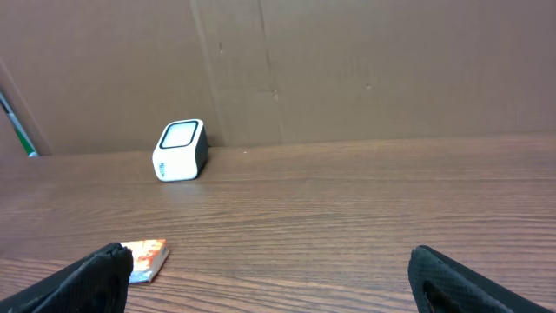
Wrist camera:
distance from camera to the spot at (410,102) = 554 millimeters
depth reading for the spot at (141,53) = 650 millimeters
shallower of the spot at (369,186) and the spot at (86,163) = the spot at (369,186)
nearer the camera, the spot at (373,211) or the spot at (400,23) = the spot at (373,211)
the spot at (307,113) depth from viewpoint = 615 millimeters
